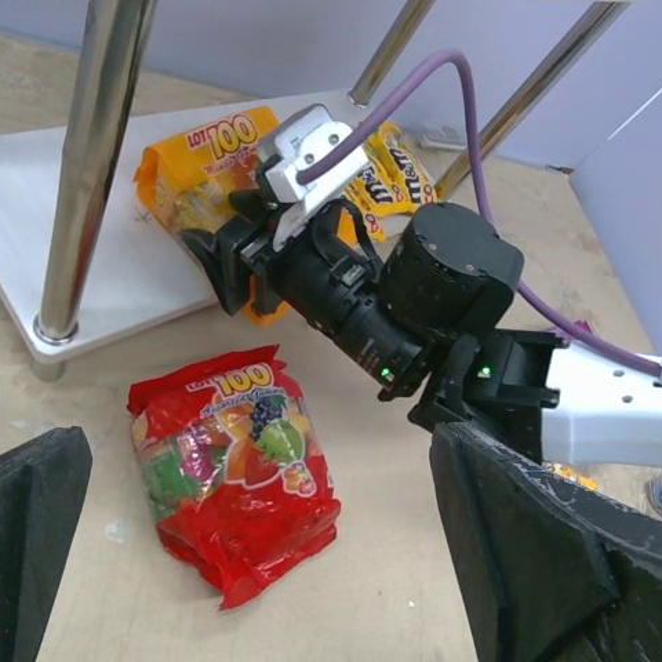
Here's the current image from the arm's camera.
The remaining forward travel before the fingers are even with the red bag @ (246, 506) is 12 cm.
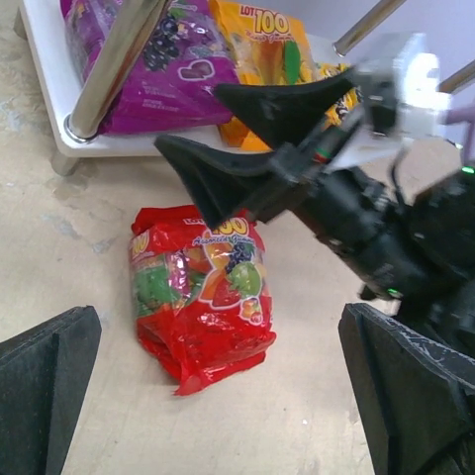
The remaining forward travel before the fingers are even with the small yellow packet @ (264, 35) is 41 cm.
